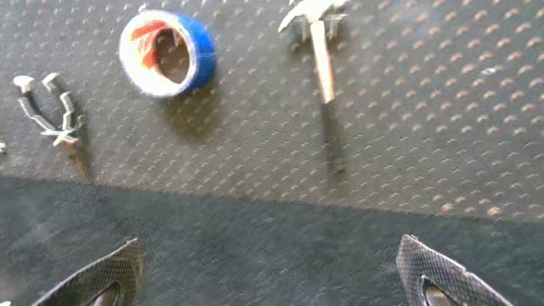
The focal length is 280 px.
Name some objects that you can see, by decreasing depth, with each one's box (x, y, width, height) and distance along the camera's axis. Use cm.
- pliers: [14, 73, 74, 106], 43.7 cm
- blue tape roll: [119, 10, 98, 88], 32.0 cm
- hammer: [279, 0, 69, 173], 29.2 cm

